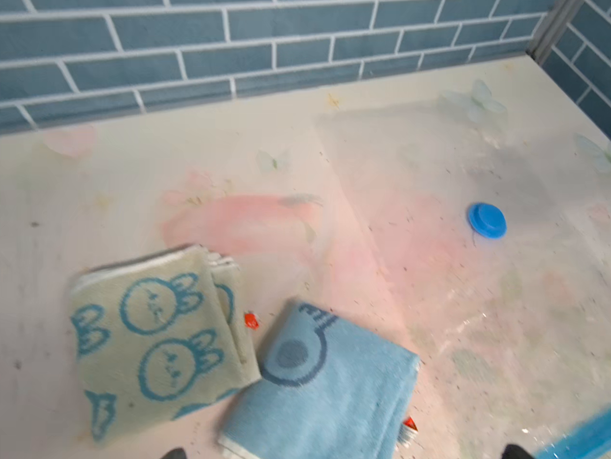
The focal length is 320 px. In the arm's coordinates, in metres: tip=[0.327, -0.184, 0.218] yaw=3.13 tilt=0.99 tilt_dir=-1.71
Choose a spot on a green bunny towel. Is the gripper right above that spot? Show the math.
Green bunny towel: pixel (154, 310)
Spot straight below the gripper: (298, 456)
Offset right in the image ≈ -0.133 m
Offset up in the image ≈ 0.106 m
Image right, in the arm's axes = (cos(yaw), sin(yaw)) = (cos(3.13), sin(3.13)) = (-1.000, 0.012)
Image up, in the arm's axes = (-sin(yaw), cos(yaw)) = (-0.012, -1.000)
Move = offset right × image right + offset up × image up = -0.133 × (-1.000, 0.012) + 0.106 × (-0.012, -1.000) = (0.132, -0.108) m
Goal = tip + move = (0.327, -0.184) + (0.132, -0.108) = (0.459, -0.292) m
Length of the move = √(0.132² + (-0.108)²) = 0.171 m
Lined up (within 0.02 m)? 0.171 ≥ 0.02, so no
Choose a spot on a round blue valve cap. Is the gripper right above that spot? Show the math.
Round blue valve cap: pixel (486, 218)
Spot straight below the gripper: (298, 456)
Offset right in the image ≈ 0.229 m
Offset up in the image ≈ 0.254 m
Image right, in the arm's axes = (cos(yaw), sin(yaw)) = (cos(3.13), sin(3.13)) = (-1.000, 0.012)
Image up, in the arm's axes = (-sin(yaw), cos(yaw)) = (-0.012, -1.000)
Move = offset right × image right + offset up × image up = 0.229 × (-1.000, 0.012) + 0.254 × (-0.012, -1.000) = (-0.232, -0.251) m
Goal = tip + move = (0.327, -0.184) + (-0.232, -0.251) = (0.095, -0.435) m
Length of the move = √((-0.232)² + (-0.251)²) = 0.342 m
Lined up (within 0.02 m)? 0.342 ≥ 0.02, so no
